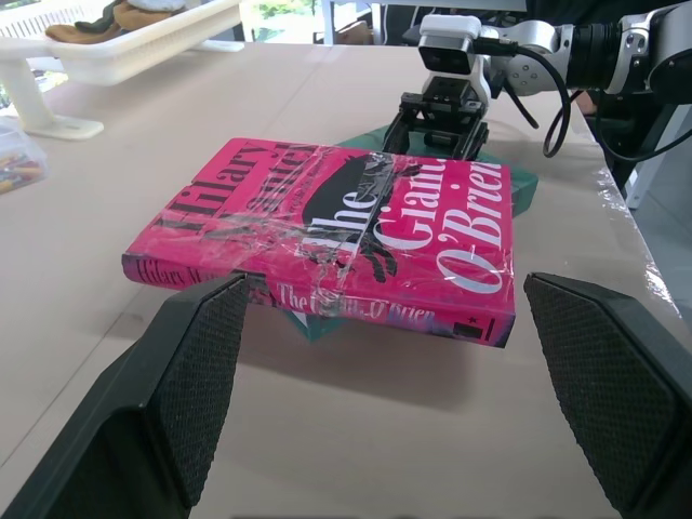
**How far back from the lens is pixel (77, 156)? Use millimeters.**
~449 millimeters

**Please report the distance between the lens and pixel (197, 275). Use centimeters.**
~23.9 centimeters

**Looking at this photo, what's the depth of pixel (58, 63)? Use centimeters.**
~45.3 centimeters

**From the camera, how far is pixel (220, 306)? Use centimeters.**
~8.4 centimeters

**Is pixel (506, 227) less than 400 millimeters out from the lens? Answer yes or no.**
yes

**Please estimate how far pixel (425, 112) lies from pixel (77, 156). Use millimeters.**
~365 millimeters

